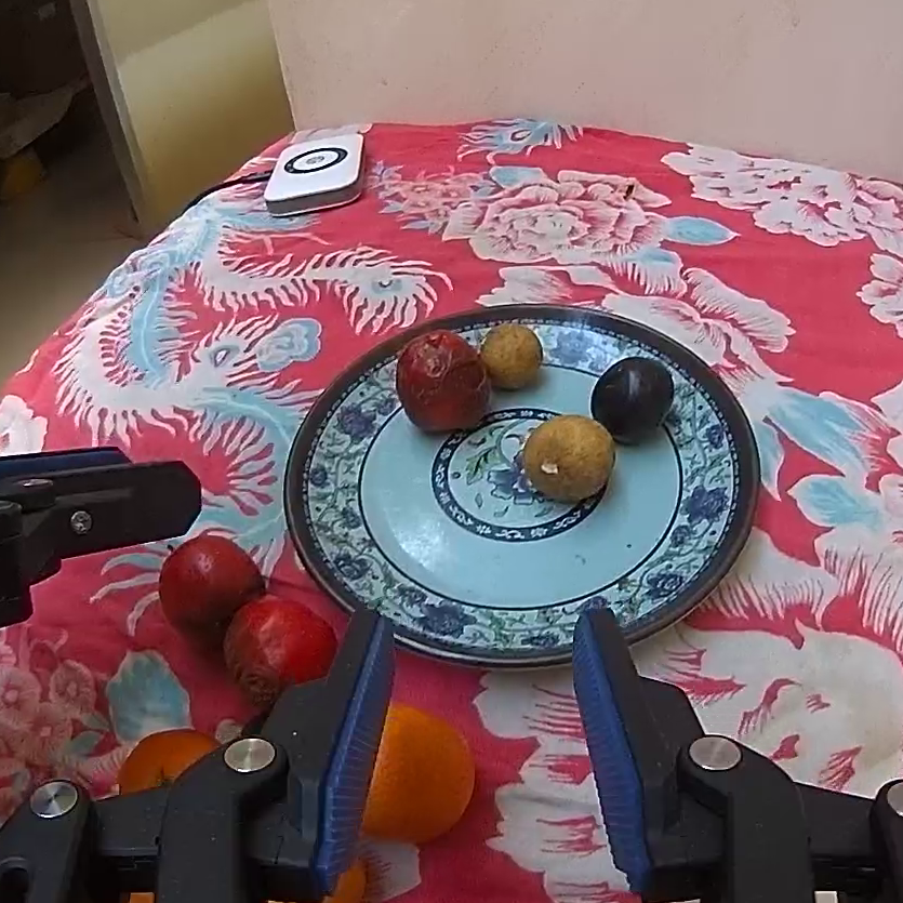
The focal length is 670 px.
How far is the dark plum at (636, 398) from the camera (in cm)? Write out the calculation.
Real size ≈ 2.4 cm
Opposite edges: (607, 370), (661, 423)
Size in the image = √((661 - 607)² + (423 - 370)²) = 76 px
Depth = focal length · real size / size in the image = 670 · 2.4 / 76 = 21.2 cm
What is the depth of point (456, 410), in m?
0.218
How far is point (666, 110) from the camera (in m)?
0.390
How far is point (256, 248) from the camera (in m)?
0.345
